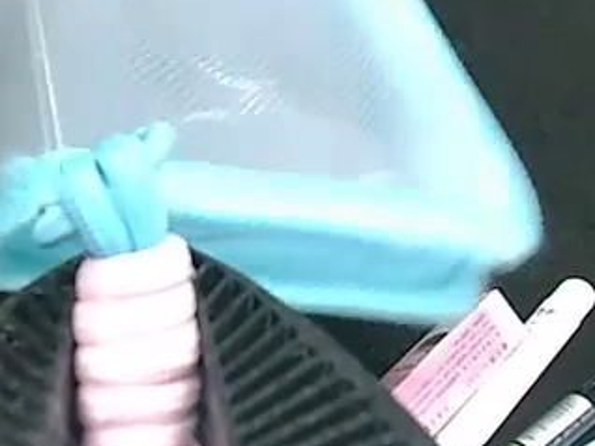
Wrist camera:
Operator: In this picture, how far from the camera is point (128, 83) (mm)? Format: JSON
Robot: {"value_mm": 237}
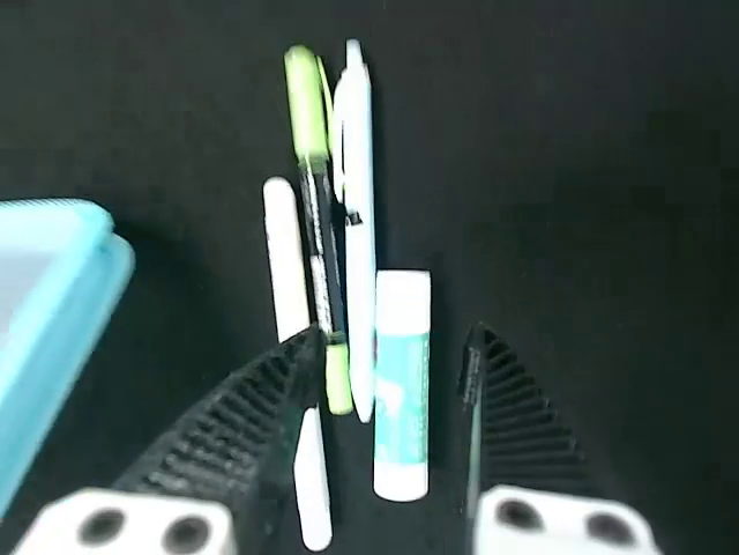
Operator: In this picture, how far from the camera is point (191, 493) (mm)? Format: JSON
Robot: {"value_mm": 82}
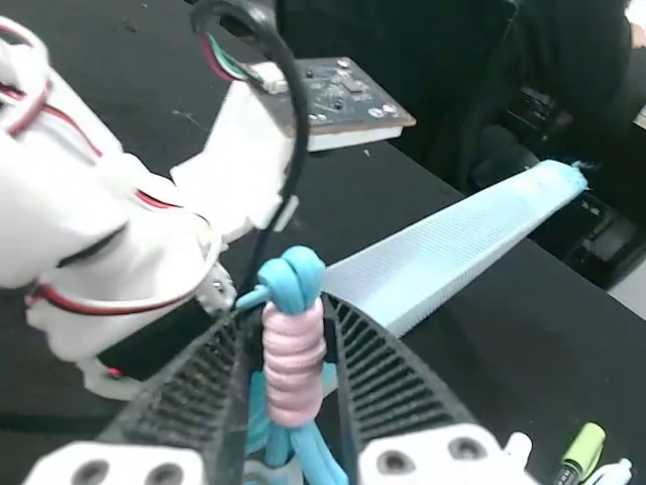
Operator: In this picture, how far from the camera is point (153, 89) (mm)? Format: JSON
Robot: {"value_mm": 414}
